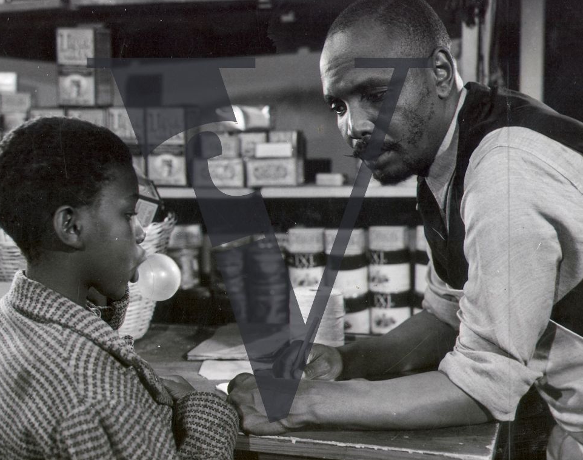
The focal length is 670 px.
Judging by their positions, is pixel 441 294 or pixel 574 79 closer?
pixel 441 294

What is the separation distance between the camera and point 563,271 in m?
1.04

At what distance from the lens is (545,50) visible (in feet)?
6.13

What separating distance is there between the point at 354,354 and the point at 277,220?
2.78ft

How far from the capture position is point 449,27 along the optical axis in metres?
2.04

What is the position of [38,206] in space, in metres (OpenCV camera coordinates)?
(-0.34, -0.03, 0.90)

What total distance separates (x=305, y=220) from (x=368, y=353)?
0.84 metres

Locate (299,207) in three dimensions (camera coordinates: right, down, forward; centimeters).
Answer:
(2, -7, 214)

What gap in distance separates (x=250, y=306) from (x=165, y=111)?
609mm

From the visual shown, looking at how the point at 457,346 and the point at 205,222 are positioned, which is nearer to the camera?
the point at 457,346

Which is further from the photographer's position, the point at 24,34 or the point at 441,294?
the point at 24,34

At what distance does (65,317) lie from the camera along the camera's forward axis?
87 cm

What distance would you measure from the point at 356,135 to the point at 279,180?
0.79 m

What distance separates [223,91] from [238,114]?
0.25 meters

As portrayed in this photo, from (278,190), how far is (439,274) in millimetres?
673

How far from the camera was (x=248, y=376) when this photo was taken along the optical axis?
1.13 m

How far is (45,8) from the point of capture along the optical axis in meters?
1.93

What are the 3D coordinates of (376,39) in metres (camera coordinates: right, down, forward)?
(0.14, -0.32, 1.12)

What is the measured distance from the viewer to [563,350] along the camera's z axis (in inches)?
43.5

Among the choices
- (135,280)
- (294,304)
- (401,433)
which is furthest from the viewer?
(294,304)

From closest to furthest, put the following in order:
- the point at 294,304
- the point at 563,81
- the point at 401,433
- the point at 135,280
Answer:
the point at 401,433
the point at 135,280
the point at 294,304
the point at 563,81

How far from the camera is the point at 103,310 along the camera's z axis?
112cm

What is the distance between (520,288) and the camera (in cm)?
96
